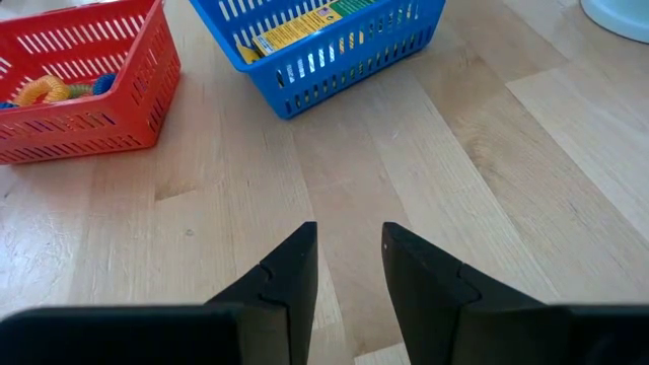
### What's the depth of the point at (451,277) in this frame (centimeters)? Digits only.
6.9

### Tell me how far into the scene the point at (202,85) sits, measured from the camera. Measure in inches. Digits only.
10.4

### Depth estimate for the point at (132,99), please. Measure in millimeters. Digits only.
200

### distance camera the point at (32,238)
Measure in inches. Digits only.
8.1

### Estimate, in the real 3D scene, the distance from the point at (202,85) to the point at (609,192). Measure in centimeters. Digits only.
27.2

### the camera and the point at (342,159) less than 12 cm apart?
No

